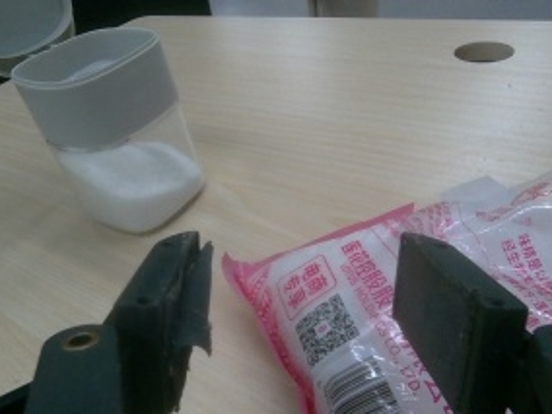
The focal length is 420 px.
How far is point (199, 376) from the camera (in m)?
0.193
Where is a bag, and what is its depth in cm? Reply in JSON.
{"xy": [529, 263], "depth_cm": 15.3}
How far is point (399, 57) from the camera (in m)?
0.408
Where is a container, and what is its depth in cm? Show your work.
Position in the image: (109, 125)
Edge pixels: (36, 120), (152, 32)
Span in the image = √((152 − 36)² + (120 − 32)²) = 146 px
Physical span ≈ 8.2 cm
Depth = focal length × physical span ÷ span in the image = 420 × 8.2 ÷ 146 = 23.6 cm
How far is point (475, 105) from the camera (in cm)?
32.0
